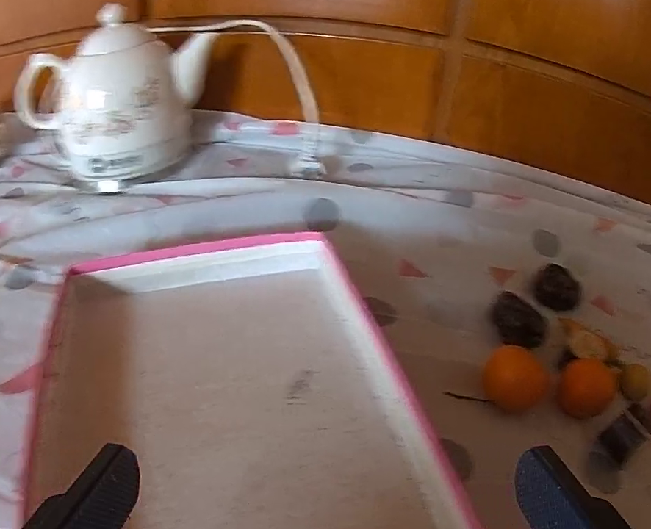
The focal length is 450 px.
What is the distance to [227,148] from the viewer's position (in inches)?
20.71

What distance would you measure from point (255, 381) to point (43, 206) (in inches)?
12.40

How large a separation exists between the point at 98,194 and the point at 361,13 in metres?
0.35

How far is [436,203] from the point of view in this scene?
0.41 meters

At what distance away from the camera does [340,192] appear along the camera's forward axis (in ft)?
1.31

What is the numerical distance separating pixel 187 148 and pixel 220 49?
0.14 metres

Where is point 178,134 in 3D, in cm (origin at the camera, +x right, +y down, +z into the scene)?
(-15.9, -14.6, 46.5)

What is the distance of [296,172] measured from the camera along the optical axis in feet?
1.47

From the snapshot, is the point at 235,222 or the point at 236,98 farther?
the point at 236,98

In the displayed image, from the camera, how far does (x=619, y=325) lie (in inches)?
13.09

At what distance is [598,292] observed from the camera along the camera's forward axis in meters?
0.37

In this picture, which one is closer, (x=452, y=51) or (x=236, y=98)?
(x=452, y=51)

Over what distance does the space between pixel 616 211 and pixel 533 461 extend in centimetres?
50.9

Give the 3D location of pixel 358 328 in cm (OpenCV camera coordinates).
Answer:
(2.0, 3.9, 27.1)

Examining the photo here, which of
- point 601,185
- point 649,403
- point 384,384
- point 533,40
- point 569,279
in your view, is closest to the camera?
point 384,384

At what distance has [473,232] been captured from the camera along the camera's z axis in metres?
0.41

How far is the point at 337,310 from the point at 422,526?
155 millimetres

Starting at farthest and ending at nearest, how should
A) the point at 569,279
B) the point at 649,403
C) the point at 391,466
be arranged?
the point at 569,279, the point at 649,403, the point at 391,466

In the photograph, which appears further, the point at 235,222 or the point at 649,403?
the point at 235,222

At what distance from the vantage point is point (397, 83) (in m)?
0.50

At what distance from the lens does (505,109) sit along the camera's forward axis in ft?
1.61

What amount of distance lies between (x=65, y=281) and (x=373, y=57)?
405 mm

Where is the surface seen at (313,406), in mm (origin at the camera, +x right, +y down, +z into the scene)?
(-7, 77, 237)
